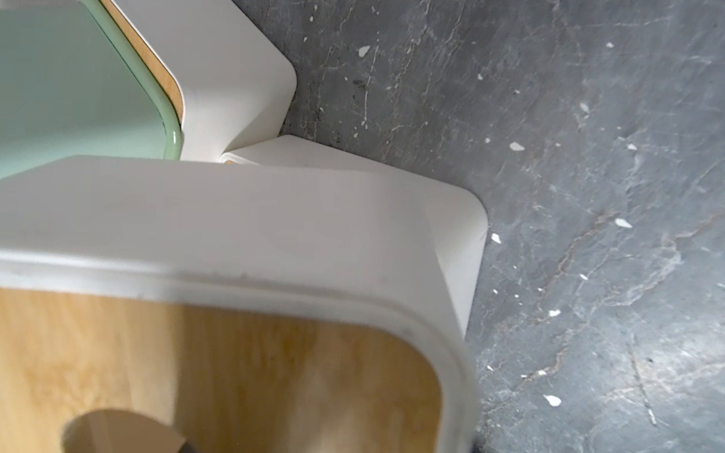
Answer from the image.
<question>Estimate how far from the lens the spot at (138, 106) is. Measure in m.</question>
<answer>Close to 0.21 m.</answer>
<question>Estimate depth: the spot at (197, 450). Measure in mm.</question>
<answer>Roughly 67 mm from the viewpoint.</answer>
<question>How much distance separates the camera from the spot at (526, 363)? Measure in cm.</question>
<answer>I'd say 25 cm.</answer>
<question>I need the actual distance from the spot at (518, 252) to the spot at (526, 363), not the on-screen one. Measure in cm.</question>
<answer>Around 7 cm.</answer>
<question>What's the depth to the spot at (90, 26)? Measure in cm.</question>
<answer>Somewhere near 22 cm.</answer>
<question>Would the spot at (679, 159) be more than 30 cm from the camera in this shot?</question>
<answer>No.</answer>
